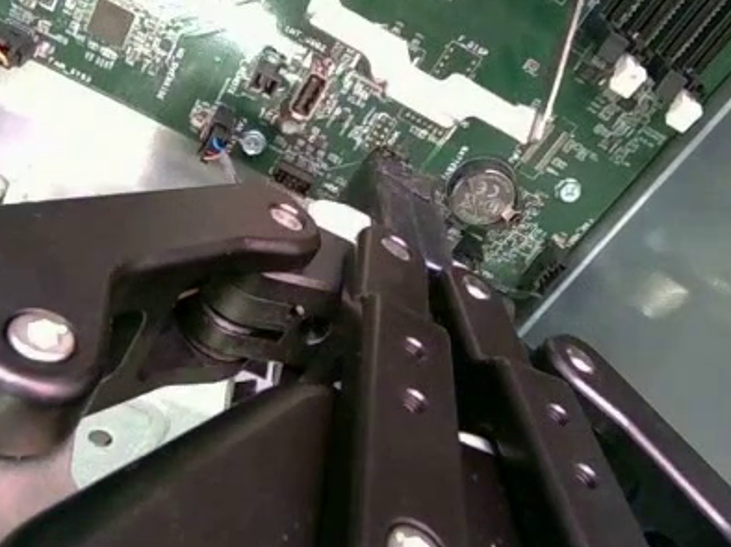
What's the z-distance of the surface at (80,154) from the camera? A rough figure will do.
9 in

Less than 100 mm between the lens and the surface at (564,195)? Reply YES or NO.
NO

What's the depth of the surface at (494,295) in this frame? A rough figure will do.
5 in

